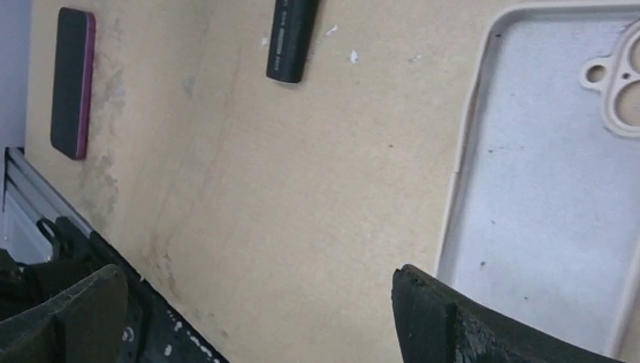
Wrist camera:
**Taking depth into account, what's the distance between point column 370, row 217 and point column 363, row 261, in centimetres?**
about 2.5 cm

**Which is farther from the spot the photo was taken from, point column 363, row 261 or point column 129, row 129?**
point column 129, row 129

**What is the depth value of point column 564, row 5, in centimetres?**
about 20.6 cm

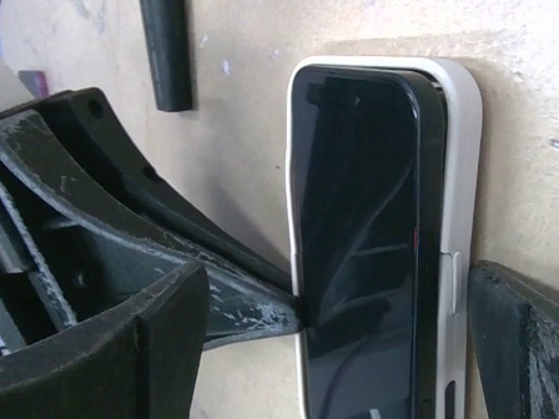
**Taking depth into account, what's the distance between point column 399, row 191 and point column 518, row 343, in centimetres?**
about 5.1 cm

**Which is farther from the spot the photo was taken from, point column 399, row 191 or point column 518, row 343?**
point column 399, row 191

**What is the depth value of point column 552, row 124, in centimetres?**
about 12.0 cm

